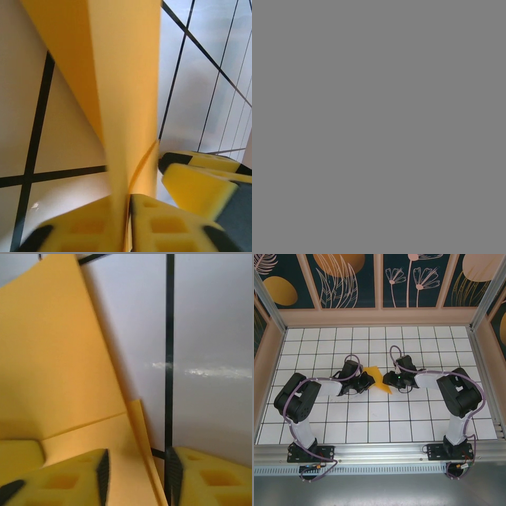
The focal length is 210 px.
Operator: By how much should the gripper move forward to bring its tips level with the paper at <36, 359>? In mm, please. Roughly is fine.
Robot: approx. 53 mm
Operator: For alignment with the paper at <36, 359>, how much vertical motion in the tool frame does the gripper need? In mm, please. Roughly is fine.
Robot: up: 28 mm
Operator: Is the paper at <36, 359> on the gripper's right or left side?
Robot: left
